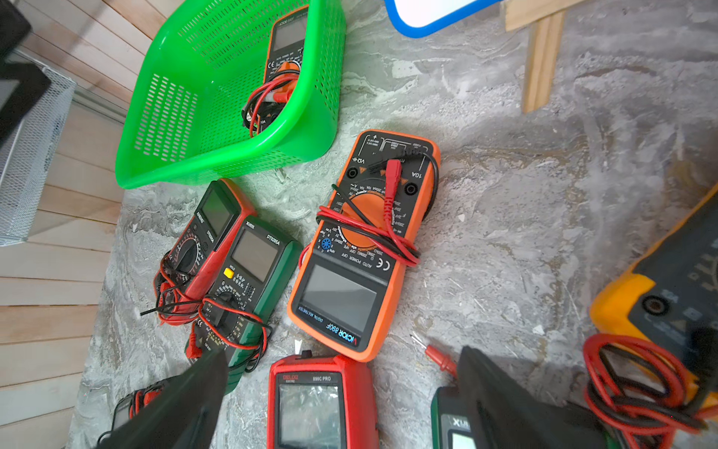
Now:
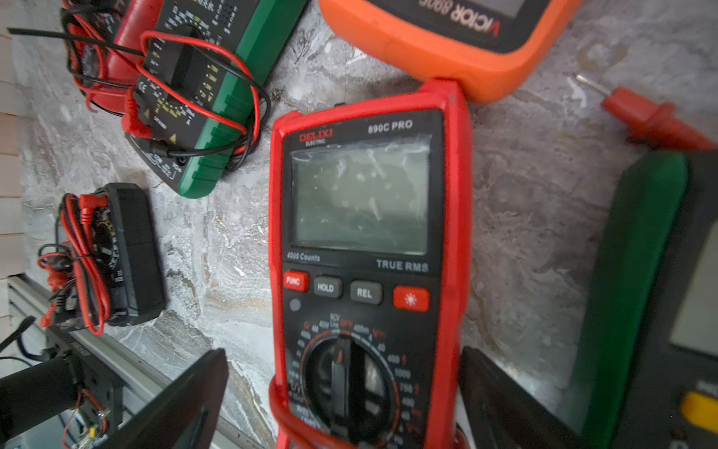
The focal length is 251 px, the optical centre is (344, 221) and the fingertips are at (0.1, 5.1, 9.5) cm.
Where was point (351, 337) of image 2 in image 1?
out of view
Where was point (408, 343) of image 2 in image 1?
out of view
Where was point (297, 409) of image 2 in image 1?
out of view
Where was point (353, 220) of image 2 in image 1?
[309, 431]
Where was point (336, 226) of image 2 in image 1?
[300, 433]
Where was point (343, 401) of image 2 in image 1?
out of view
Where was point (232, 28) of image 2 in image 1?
[252, 298]
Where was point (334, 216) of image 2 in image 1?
[299, 426]
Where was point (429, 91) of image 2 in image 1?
[335, 363]
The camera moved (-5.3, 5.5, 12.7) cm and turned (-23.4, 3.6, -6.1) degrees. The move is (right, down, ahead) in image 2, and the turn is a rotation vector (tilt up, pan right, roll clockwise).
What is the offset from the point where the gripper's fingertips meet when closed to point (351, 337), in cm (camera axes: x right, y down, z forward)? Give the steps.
Match in image 1: out of view, so can't triangulate
Depth ≈ 9.2 cm
Right of the camera ≈ 0.3 cm
Down from the camera ≈ 4.0 cm
Offset = (right, down, depth) - fingertips = (0.3, 4.0, 9.2) - (0.1, 5.1, 9.5) = (0.2, -1.1, -0.3) cm
Is that point where the fingertips would close? maybe
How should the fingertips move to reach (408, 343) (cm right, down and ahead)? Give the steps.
Match in image 1: out of view, so can't triangulate
Depth ≈ 8.4 cm
Right of the camera ≈ 2.2 cm
Down from the camera ≈ 3.8 cm
Offset = (right, down, depth) - fingertips = (2.2, 3.8, 8.4) - (0.1, 5.1, 9.5) = (2.1, -1.3, -1.1) cm
Is that point where the fingertips would close? maybe
